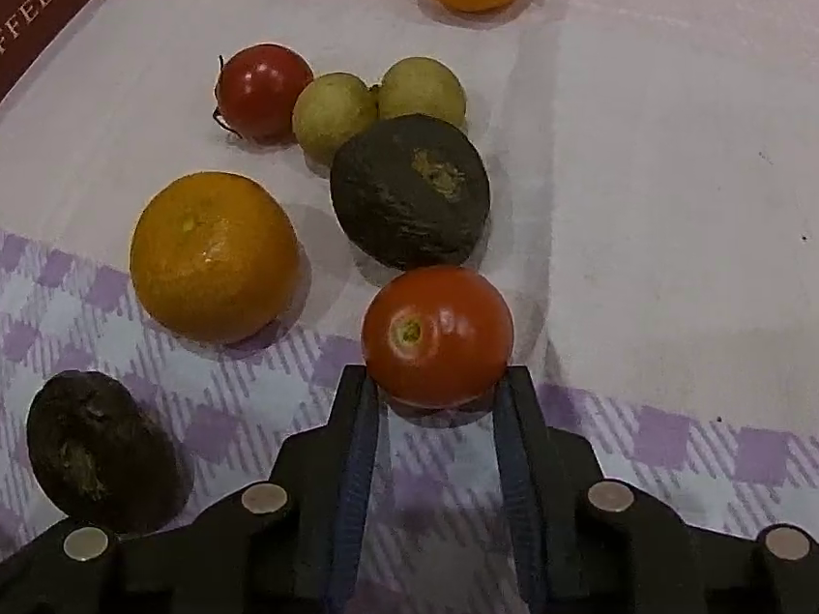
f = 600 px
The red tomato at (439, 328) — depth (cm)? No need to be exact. 11 cm.
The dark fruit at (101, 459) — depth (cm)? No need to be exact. 11 cm.
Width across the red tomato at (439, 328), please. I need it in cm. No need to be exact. 3 cm.
